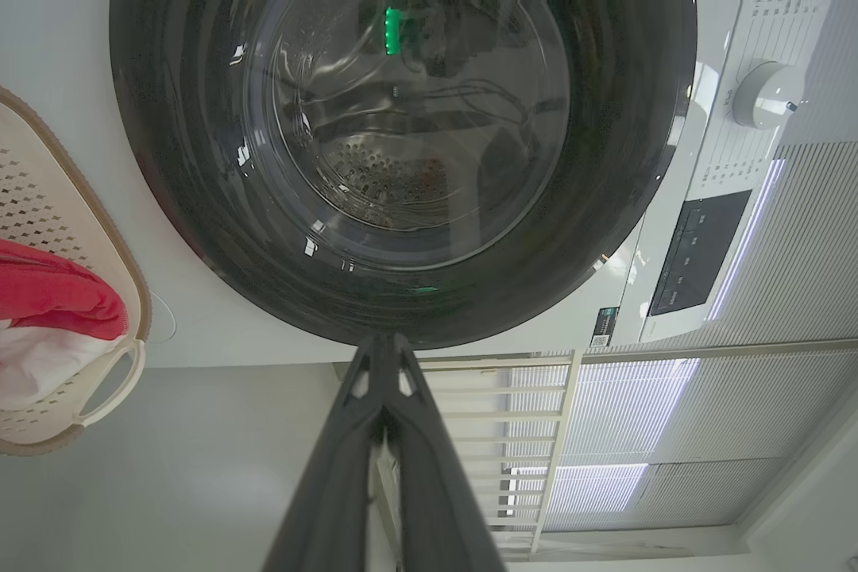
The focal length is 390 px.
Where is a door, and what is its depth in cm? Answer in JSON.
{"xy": [206, 198], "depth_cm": 38.3}
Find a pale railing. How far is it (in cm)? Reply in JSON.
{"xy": [562, 412], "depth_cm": 204.5}
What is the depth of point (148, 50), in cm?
31.2
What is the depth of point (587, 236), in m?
0.383
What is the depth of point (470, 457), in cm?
223.4
